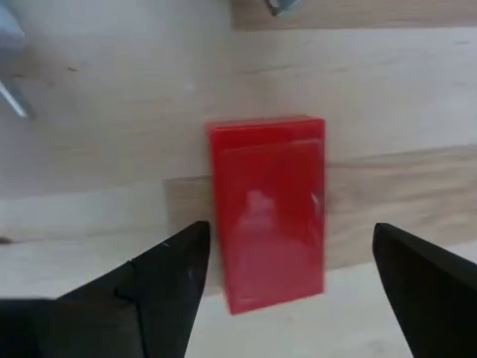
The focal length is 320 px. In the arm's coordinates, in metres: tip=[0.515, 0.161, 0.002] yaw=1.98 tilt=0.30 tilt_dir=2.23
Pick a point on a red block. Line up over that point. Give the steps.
Red block: pixel (268, 211)
Where the gripper would land: (292, 236)
Gap right in the image ≈ -0.011 m
Gap up in the image ≈ 0.014 m
Image right, in the arm's axes = (cos(yaw), sin(yaw)) = (cos(1.98), sin(1.98)) = (-0.398, 0.917)
Image up, in the arm's axes = (-sin(yaw), cos(yaw)) = (-0.917, -0.398)
Move = gap right · image right + gap up · image up = -0.011 · (-0.398, 0.917) + 0.014 · (-0.917, -0.398) = (-0.008, -0.016) m
New position = tip + move = (0.515, 0.161) + (-0.008, -0.016) = (0.507, 0.145) m
Distance to move = √((-0.008)² + (-0.016)²) = 0.018 m
Lined up to begin with (within 0.02 m)? 0.018 < 0.02, so yes
